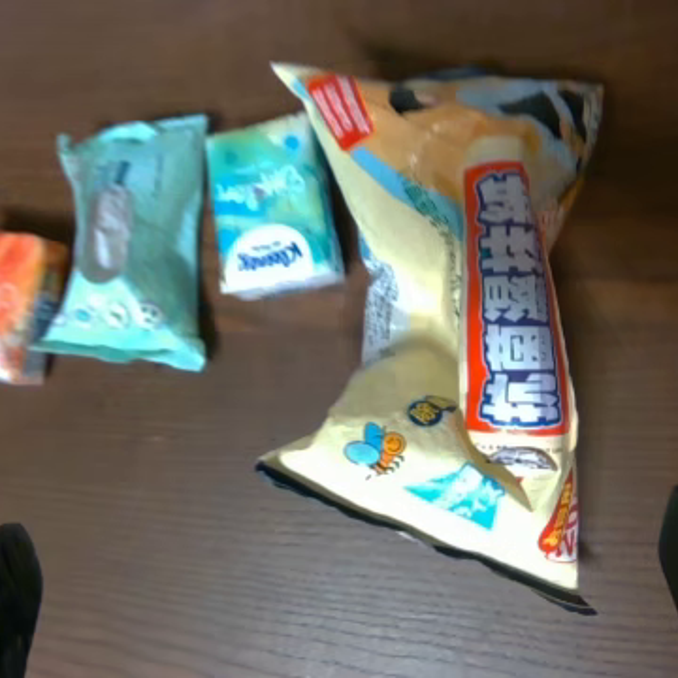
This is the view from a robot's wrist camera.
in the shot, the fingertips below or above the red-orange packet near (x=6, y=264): below
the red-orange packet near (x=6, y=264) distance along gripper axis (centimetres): 21.2
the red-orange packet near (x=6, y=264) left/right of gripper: left
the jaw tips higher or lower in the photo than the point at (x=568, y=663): higher
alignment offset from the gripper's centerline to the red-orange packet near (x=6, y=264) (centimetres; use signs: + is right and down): [-15.9, 2.0]
